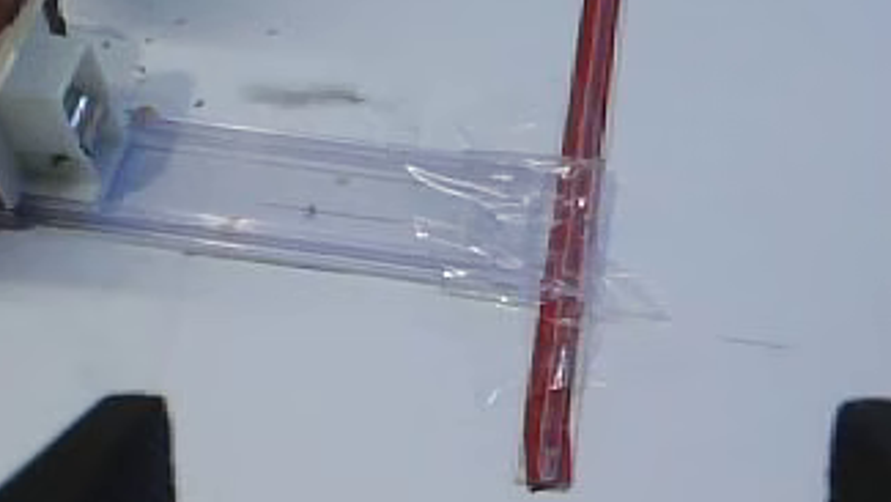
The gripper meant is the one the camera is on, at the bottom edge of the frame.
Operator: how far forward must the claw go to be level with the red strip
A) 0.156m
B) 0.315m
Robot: A
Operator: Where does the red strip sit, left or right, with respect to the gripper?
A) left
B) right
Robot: B
